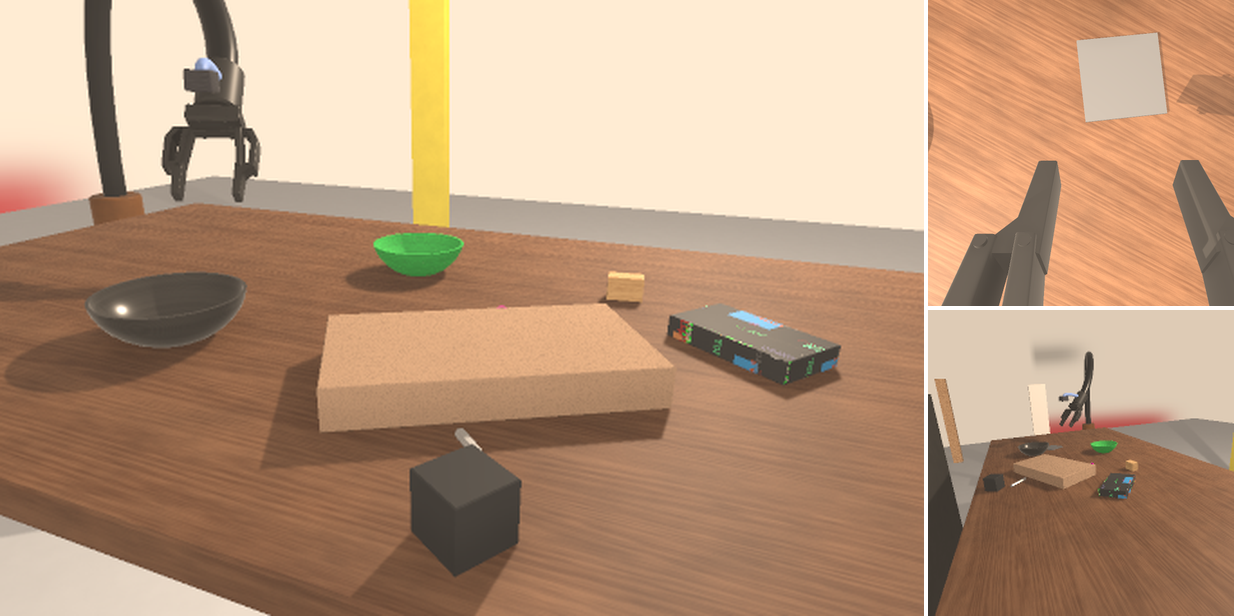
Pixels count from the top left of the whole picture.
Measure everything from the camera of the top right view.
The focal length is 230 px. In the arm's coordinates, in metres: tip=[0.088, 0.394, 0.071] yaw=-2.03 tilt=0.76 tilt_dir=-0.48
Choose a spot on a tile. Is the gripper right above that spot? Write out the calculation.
Tile: pixel (1121, 77)
Where the gripper would land, going straight down: (1107, 167)
Error right in the image ≈ 0.013 m
Error up in the image ≈ 0.084 m
Image right, in the arm's axes = (cos(yaw), sin(yaw)) = (cos(-2.03), sin(-2.03)) = (-0.443, -0.896)
Image up, in the arm's axes = (-sin(yaw), cos(yaw)) = (0.896, -0.443)
Move = error right × image right + error up × image up = 0.013 × (-0.443, -0.896) + 0.084 × (0.896, -0.443) = (0.070, -0.049) m
New position = tip + move = (0.088, 0.394) + (0.070, -0.049) = (0.158, 0.345) m
Length of the move = √(0.070² + (-0.049)²) = 0.085 m
Lined up (within 0.02 m)? 0.085 ≥ 0.02, so no
